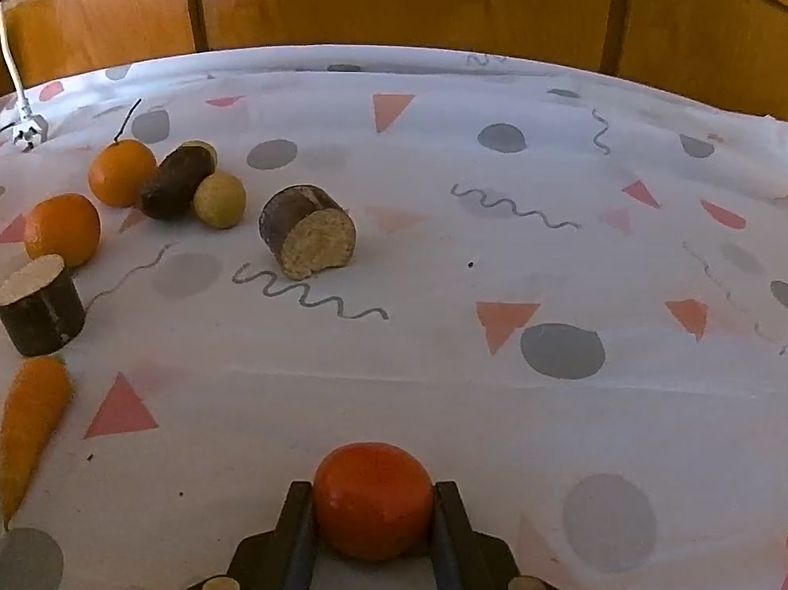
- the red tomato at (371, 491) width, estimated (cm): 3
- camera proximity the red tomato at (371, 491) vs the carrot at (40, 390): red tomato
